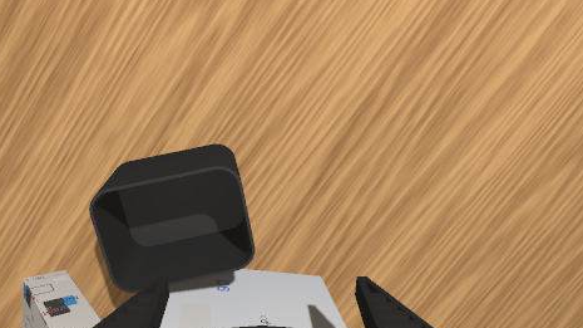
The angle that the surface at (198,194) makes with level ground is 0°.
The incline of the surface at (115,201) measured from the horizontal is 88°.
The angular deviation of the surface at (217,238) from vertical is 1°.
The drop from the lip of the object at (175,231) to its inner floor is 4.9 centimeters.
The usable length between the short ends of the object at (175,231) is 6.9 centimeters.
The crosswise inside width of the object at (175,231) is 5.2 centimeters.
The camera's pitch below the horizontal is 71°.
